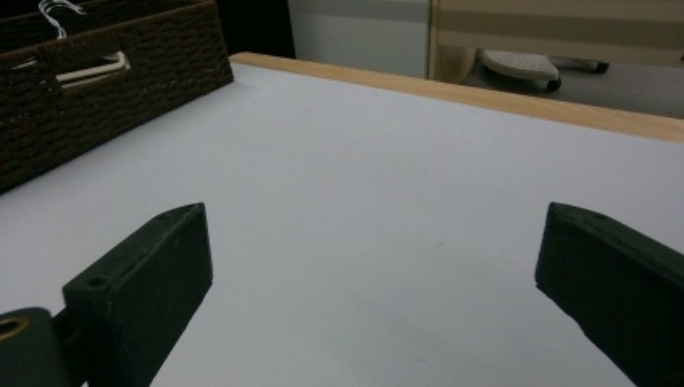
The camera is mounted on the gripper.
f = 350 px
Operator: Which has more distance from the camera: the point at column 534, row 258 or the point at column 271, row 208?
Robot: The point at column 271, row 208
Operator: What depth would a depth sensor at the camera report for the point at column 294, row 353?
Robot: 20.8 cm
Operator: how much further is the point at column 442, row 107 than the point at column 278, row 236 from the cam
Robot: 13.9 cm
